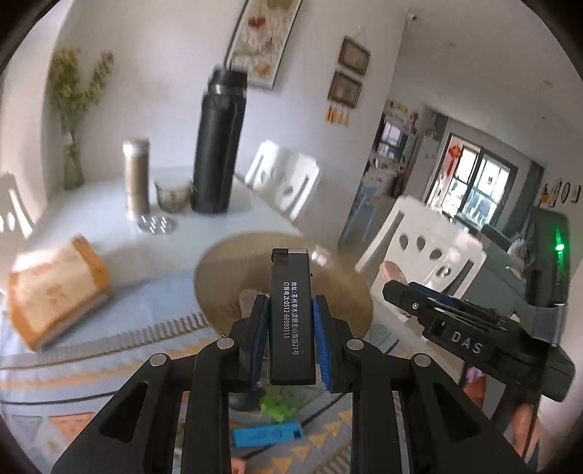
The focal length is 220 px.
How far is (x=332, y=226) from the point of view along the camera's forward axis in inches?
70.03

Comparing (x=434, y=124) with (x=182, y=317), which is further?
(x=434, y=124)

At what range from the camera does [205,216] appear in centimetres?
55.9

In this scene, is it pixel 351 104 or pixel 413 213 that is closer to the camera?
pixel 413 213

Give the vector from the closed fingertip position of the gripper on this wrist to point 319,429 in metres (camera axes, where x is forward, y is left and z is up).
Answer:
(0.068, -0.036, -0.187)

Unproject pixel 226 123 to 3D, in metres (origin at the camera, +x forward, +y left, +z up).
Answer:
(0.434, 0.138, 0.268)

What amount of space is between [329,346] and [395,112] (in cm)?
454.0

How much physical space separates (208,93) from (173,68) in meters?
0.427

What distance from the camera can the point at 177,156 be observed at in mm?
799

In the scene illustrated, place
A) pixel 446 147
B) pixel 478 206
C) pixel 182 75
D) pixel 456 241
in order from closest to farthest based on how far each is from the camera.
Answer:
1. pixel 456 241
2. pixel 182 75
3. pixel 478 206
4. pixel 446 147

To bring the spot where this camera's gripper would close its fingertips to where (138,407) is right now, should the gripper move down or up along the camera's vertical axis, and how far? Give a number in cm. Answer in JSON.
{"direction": "down", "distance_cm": 1.8}

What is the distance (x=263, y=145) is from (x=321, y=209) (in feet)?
2.538

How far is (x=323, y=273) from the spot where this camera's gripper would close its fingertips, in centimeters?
27.5

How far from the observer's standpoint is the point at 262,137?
992mm

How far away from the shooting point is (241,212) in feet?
2.057

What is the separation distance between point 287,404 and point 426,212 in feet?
2.155

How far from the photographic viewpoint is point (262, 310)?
100 mm

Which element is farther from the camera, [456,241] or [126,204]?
[456,241]

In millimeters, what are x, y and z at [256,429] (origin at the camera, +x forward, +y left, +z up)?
(178, 35, -199)

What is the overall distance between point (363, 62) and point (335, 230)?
4.343 feet

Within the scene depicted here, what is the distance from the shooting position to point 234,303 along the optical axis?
12.97 inches

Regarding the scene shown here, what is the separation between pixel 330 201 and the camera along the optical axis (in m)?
1.579

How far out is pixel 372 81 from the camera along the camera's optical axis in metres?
1.122

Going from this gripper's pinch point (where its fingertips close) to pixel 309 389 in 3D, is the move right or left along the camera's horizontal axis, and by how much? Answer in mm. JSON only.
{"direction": "right", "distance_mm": 27}

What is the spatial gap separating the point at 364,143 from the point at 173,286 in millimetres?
1536

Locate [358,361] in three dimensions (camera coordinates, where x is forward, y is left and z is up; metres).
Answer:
(0.067, -0.024, -0.040)

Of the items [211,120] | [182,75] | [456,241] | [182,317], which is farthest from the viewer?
[182,75]
